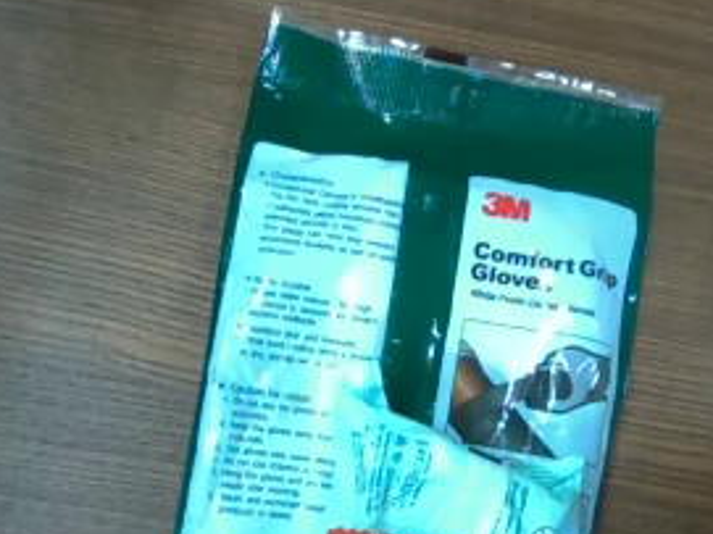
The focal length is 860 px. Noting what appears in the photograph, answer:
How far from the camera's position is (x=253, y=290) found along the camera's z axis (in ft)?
0.877

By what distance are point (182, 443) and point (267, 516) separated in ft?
0.119

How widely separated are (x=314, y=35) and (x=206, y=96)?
0.137ft

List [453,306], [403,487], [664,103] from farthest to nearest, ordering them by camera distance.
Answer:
[664,103]
[453,306]
[403,487]

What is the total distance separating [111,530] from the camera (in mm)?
266

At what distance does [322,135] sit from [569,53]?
0.095 metres

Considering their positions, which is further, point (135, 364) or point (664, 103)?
point (664, 103)

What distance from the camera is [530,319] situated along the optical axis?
10.57 inches

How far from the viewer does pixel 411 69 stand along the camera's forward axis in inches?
11.40

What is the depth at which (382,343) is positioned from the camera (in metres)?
0.265

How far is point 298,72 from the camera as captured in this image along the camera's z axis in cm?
28.6

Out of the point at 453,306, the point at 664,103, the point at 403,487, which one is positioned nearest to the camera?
the point at 403,487

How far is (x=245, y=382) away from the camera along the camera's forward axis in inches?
10.29

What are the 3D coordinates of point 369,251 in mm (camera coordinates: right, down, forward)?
(5, -5, 270)

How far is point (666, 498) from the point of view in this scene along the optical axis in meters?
0.276

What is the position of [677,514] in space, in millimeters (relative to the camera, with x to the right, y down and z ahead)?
(106, 82, 276)

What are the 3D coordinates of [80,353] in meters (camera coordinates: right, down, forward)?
(-0.086, 0.027, 0.273)

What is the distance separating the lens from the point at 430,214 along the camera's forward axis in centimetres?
27.3

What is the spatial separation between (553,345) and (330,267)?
0.245 feet

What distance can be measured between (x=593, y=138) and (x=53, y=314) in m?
0.186

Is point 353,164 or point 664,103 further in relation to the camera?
point 664,103

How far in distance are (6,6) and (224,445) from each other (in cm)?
16.2
